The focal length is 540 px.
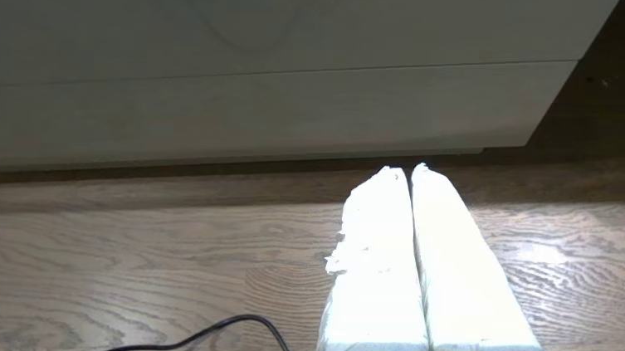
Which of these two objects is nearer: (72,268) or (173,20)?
(173,20)

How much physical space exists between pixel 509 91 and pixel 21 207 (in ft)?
2.736

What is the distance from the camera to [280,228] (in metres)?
0.903

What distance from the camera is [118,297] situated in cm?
90.1

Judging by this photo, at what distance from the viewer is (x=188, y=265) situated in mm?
903

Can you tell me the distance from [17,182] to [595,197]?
99.5 centimetres

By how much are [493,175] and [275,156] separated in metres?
0.359

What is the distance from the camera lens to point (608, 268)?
2.601ft

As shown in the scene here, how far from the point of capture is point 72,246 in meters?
0.943

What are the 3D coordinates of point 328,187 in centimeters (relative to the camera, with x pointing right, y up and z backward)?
(2.8, -2.3, -91.6)

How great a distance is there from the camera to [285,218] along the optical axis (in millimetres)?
908

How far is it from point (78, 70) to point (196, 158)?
0.869ft

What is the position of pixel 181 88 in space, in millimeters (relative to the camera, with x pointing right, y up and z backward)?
(-157, 104, -675)

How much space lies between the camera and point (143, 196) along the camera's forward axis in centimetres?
95.7

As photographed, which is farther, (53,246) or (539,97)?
(53,246)

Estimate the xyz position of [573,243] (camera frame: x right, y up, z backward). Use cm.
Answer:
(41.6, -10.8, -81.3)

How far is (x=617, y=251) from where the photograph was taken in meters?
0.799

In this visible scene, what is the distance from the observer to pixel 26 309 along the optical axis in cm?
91.7

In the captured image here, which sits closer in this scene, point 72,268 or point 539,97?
point 539,97

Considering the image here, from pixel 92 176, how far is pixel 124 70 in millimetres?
409

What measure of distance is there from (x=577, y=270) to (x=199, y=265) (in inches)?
23.99
